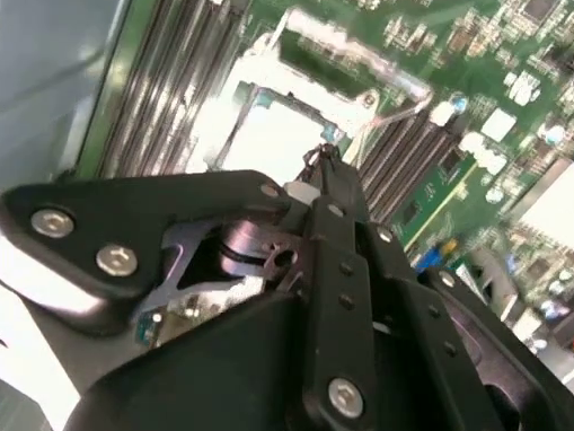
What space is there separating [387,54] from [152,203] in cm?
15.9

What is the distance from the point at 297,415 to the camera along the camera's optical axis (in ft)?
0.21

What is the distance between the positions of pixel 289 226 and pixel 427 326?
1.78 inches

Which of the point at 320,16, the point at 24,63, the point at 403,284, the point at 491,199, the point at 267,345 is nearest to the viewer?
the point at 267,345

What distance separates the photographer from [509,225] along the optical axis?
0.26 metres

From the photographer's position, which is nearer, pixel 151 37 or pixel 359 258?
pixel 359 258

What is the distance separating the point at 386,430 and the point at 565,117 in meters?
0.22

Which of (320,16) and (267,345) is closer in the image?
(267,345)

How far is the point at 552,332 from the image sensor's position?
0.29m

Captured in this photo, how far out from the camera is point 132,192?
92 mm

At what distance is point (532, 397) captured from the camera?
0.09 meters

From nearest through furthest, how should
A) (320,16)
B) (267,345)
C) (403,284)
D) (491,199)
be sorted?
(267,345) → (403,284) → (320,16) → (491,199)

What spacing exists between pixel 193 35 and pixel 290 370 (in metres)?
0.18

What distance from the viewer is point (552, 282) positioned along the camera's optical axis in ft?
0.93

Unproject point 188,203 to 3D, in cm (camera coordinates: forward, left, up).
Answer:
(9.8, 2.1, 0.3)

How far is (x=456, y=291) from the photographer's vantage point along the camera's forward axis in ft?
0.38

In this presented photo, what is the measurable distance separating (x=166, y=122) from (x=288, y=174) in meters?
0.07

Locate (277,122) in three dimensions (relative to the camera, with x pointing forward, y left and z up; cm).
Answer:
(22.2, 0.4, 4.6)

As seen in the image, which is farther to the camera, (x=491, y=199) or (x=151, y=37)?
(x=491, y=199)

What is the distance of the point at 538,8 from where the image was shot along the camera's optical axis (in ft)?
0.65

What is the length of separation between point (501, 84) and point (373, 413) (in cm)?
20.1

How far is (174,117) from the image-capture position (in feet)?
0.75

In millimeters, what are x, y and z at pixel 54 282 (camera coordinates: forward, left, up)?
(69, 36, -10)
